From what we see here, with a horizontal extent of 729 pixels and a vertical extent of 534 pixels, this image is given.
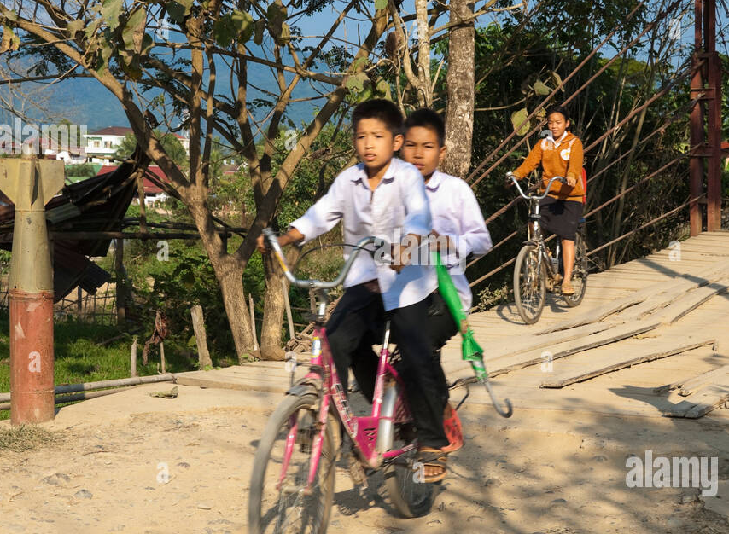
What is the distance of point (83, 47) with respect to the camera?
8.80 meters

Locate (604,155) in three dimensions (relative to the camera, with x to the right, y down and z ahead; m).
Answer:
(3.27, -1.52, 13.63)

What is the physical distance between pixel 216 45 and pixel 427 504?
6085mm

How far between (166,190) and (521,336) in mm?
5373

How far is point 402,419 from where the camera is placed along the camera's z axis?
4.29 m

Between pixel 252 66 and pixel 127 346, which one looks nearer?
pixel 252 66

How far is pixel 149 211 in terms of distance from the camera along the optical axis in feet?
96.4

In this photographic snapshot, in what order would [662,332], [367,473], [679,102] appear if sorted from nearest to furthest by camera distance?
[367,473] < [662,332] < [679,102]

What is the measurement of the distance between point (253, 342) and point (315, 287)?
718 cm

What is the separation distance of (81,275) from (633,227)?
296 inches

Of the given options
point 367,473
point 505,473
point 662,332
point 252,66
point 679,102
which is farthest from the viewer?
point 679,102

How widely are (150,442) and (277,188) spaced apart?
5298 millimetres

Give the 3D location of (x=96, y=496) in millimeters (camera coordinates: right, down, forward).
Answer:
(-1227, 1054, 4675)

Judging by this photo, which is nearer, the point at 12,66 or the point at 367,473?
the point at 367,473

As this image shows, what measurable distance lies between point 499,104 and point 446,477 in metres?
10.3

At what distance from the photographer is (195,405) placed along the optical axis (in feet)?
20.1

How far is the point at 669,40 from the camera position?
493 inches

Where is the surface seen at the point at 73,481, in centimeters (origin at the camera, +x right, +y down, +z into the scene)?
(-139, 103, 489)

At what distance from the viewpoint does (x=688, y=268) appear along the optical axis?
9.74 meters

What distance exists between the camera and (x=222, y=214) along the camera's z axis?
27.9 metres

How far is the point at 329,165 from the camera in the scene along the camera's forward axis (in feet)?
46.3

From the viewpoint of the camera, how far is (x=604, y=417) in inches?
213
